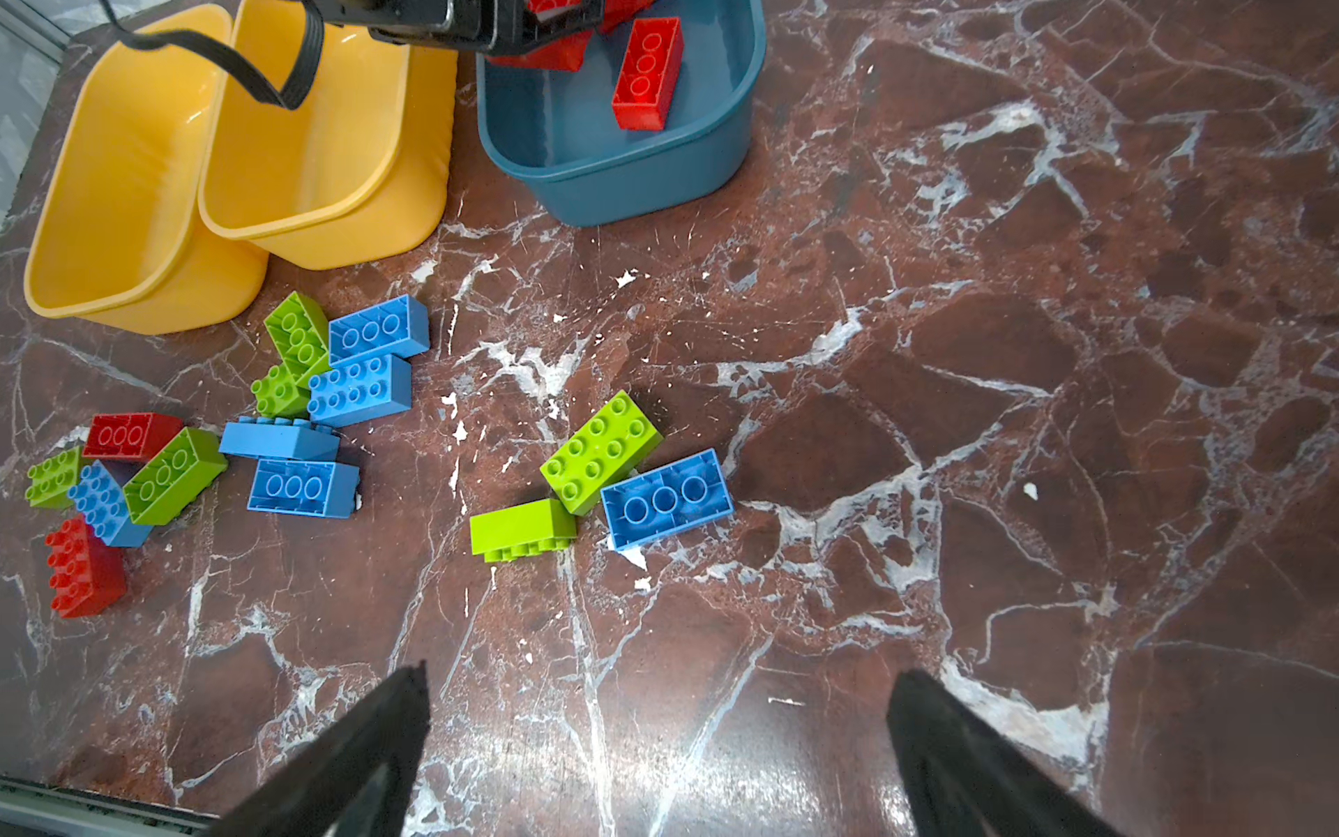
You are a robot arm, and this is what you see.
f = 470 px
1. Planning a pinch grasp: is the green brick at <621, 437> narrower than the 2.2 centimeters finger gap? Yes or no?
no
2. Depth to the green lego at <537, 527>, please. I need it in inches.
9.7
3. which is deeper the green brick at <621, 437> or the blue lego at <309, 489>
blue lego
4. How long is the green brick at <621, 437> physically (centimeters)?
6.2
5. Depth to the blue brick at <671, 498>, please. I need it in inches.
9.8
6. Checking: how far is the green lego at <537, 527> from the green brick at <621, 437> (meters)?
0.062
